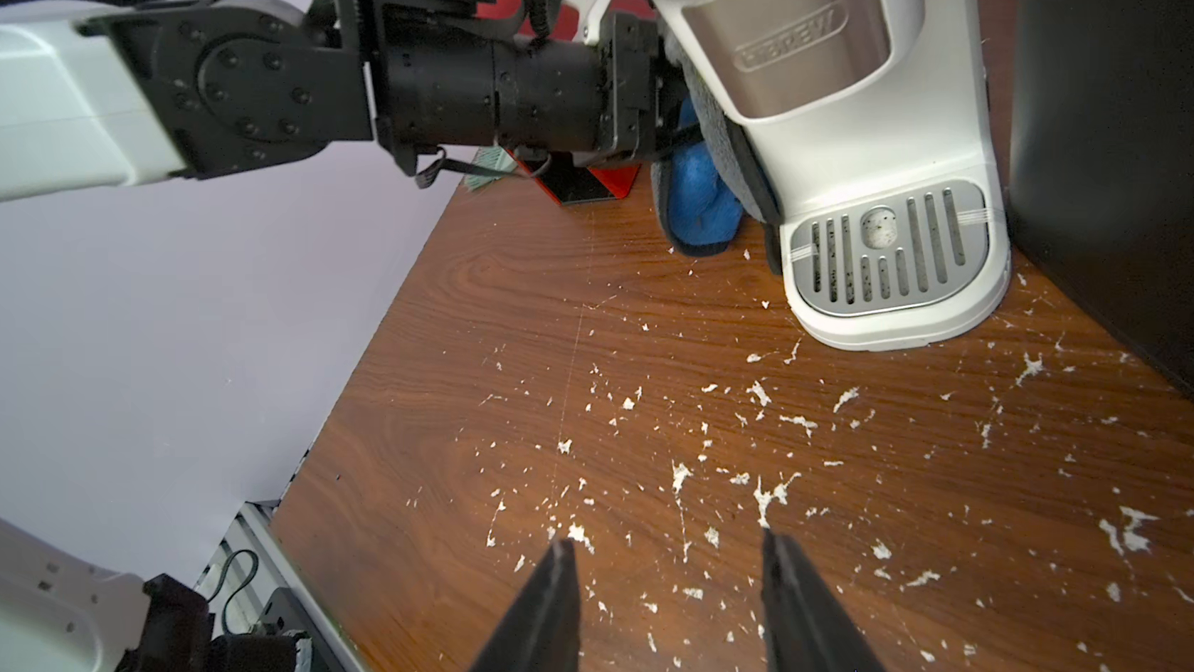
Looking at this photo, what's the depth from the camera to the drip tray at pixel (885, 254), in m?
It's roughly 0.263 meters from the lens.
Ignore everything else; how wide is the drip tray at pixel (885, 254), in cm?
Around 6.6 centimeters, I'd say.
